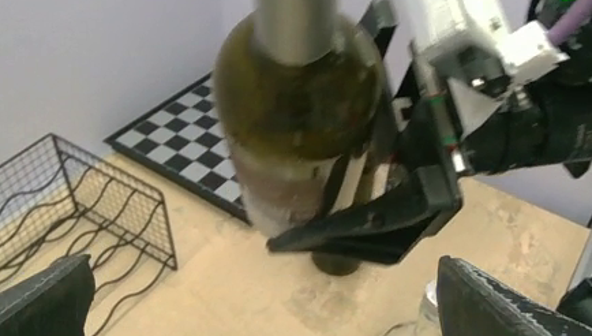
Identify whichever of the spot at (457, 168) and the spot at (415, 308) lies farther from the camera.
Answer: The spot at (415, 308)
Please estimate how far the spot at (415, 308) lies from the spot at (448, 137). (in centimeters)
Answer: Around 52.1cm
Which one's nearer, the spot at (253, 314) or the spot at (551, 19)?
Answer: The spot at (551, 19)
From the camera, how far is the spot at (55, 116), in centimeters?
Answer: Around 88.4cm
